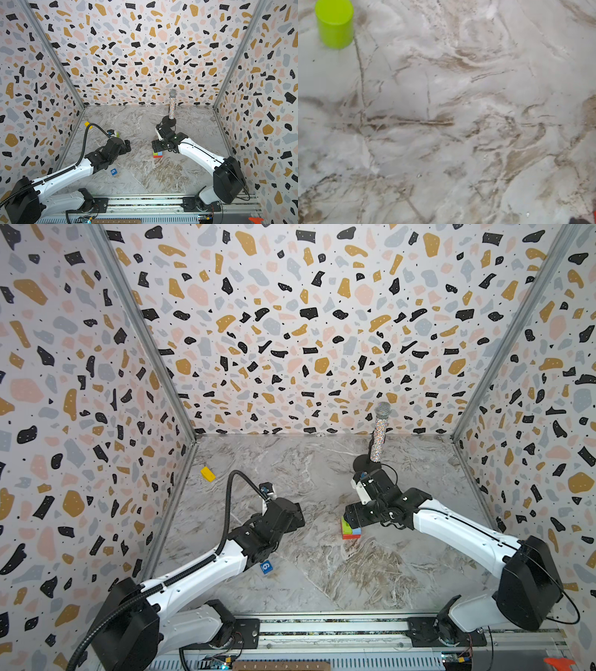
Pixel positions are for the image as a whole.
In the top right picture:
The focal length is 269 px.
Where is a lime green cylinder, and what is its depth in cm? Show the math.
Pixel: (333, 21)
Opposite edges: (317, 24), (352, 18)
Span in the image = sqrt((352 - 317)**2 + (24 - 18)**2) = 36 px
Real span ~ 2.8 cm
Distance = focal length * real span / span in the image = 269 * 2.8 / 36 = 20.9 cm
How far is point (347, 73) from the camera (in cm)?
24.1
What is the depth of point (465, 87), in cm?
26.9
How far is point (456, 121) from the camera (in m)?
0.253
